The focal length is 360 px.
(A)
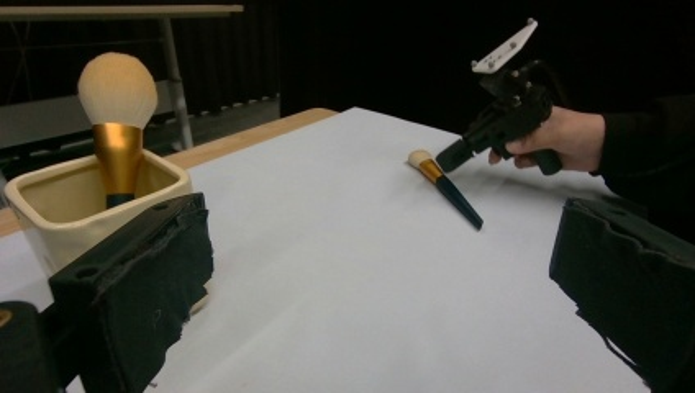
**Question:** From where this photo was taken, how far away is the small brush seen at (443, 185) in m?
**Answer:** Around 0.438 m.

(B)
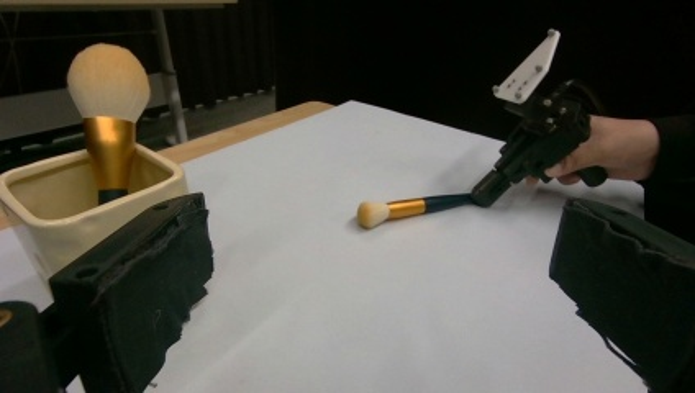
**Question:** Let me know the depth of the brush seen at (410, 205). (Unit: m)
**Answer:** 0.373 m.

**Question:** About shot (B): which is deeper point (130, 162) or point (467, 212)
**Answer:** I think point (467, 212).

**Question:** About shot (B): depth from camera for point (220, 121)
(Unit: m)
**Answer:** 2.183 m, roughly.

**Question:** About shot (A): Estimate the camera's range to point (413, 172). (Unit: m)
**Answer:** Close to 0.488 m.

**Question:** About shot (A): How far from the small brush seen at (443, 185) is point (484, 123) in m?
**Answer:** The distance is about 0.087 m.

